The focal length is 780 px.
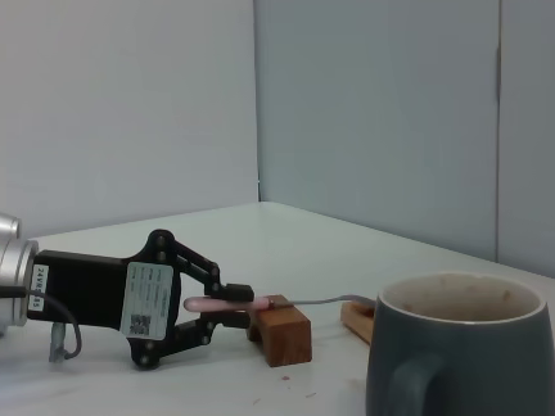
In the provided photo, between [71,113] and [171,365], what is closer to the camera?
[171,365]

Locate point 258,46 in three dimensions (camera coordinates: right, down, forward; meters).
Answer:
(-0.024, -0.212, 1.014)

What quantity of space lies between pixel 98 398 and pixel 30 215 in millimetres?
479

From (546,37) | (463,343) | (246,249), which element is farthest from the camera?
(246,249)

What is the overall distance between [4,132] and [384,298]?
0.62 metres

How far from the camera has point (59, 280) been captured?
1.656 feet

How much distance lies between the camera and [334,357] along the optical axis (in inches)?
21.08

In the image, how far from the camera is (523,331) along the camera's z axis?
0.35m

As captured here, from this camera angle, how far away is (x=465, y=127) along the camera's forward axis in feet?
2.45

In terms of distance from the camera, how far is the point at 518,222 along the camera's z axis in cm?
71.3

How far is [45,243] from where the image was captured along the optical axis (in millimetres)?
877

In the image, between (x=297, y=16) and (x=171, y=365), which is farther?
(x=297, y=16)

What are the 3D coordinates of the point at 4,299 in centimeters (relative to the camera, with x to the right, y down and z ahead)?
(-17.3, 5.8, 49.3)

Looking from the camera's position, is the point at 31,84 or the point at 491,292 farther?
the point at 31,84

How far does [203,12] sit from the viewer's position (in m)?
0.97

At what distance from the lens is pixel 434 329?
351 millimetres

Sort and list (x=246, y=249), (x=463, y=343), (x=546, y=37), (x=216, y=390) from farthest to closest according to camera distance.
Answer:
(x=246, y=249) > (x=546, y=37) > (x=216, y=390) > (x=463, y=343)

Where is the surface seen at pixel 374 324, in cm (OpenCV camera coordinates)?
(4.8, 5.8, 39.0)

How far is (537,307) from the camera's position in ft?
1.22

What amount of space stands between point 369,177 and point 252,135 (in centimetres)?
22.5

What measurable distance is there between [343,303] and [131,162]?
1.491ft

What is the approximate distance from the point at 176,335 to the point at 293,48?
1.693 ft

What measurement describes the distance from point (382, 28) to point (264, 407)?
1.584 feet
